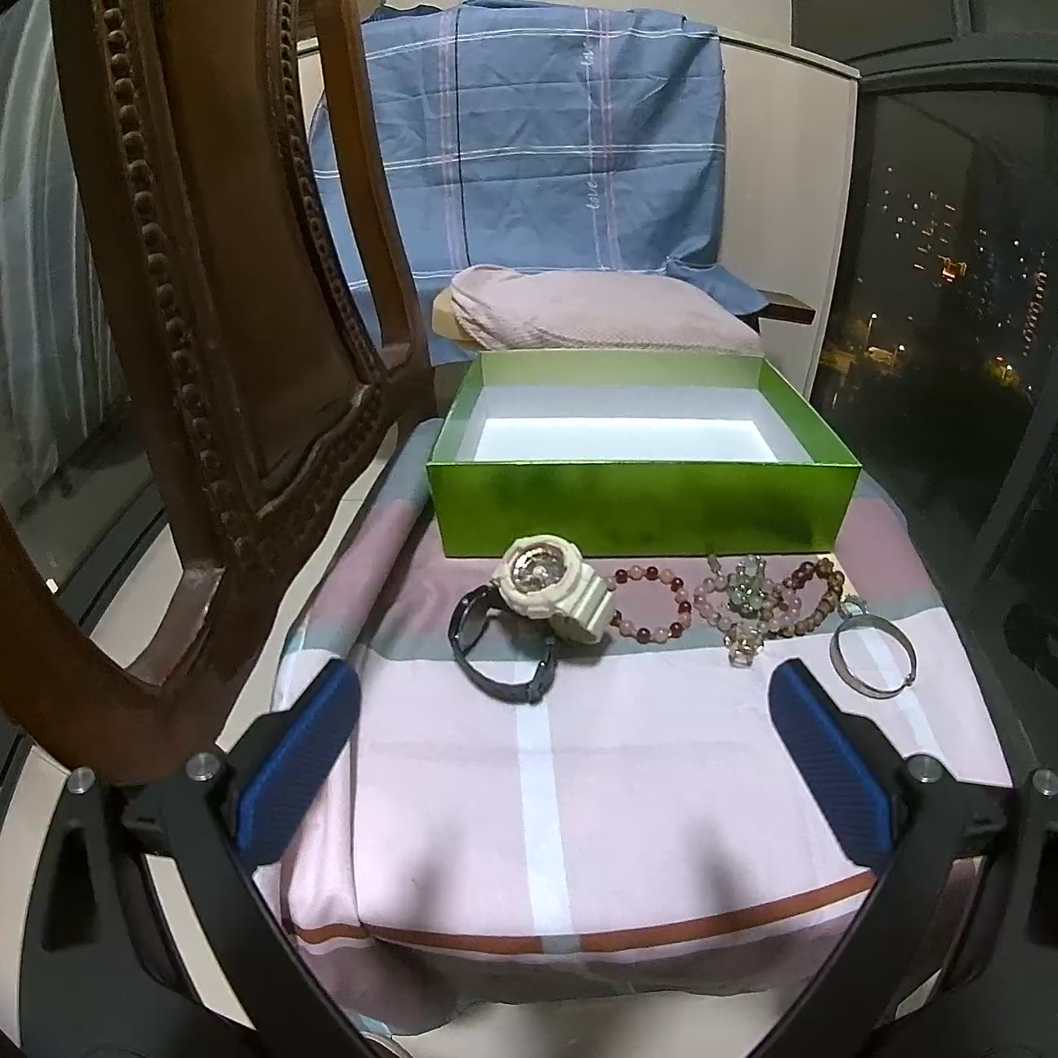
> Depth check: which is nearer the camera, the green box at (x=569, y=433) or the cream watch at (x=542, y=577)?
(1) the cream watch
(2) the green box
(1) the cream watch
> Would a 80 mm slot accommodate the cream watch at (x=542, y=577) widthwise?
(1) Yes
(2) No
(1) Yes
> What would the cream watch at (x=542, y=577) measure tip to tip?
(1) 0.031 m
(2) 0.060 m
(2) 0.060 m
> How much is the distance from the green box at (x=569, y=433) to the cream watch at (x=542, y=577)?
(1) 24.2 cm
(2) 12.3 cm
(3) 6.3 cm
(1) 24.2 cm
